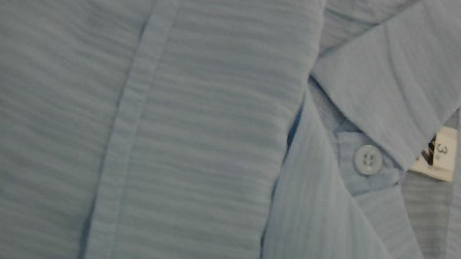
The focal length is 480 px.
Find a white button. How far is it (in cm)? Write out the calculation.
Location: (368, 162)
Edges: (368, 145), (368, 174)
Span in pixels = 174 - 145 = 29 px
True span ≈ 1.2 cm
Depth = focal length × true span / span in pixels = 480 × 1.2 / 29 = 19.9 cm
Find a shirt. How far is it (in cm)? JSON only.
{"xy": [134, 230], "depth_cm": 15.3}
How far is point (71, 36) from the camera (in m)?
0.156
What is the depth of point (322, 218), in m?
0.180
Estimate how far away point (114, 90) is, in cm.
15.9
